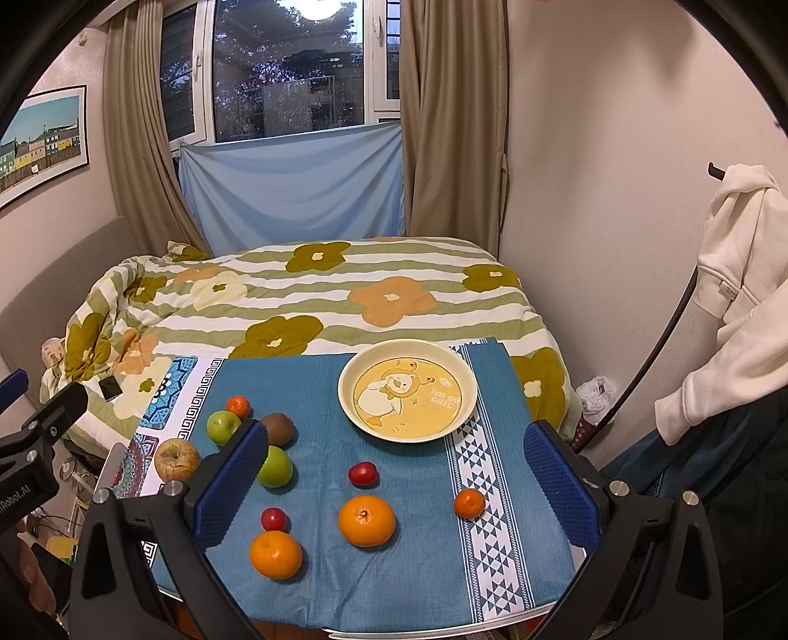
Question: How wide does the yellow plate measure?
a: 0.200 m
b: 0.814 m
c: 0.319 m
d: 0.510 m
Answer: a

Question: From the camera, how far is the yellow plate?
a: 0.232 m
b: 0.456 m
Answer: b

Question: I'm trying to figure out if the blue cloth at <335, 183> or the flowered quilt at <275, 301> is closer to the camera. Which?
a: the blue cloth
b: the flowered quilt
Answer: b

Question: If you measured straight from the yellow plate at <400, 390> to the blue cloth at <335, 183> with a ruler, what would you get?
a: 0.634 m
b: 0.938 m
c: 2.058 m
d: 1.390 m
Answer: d

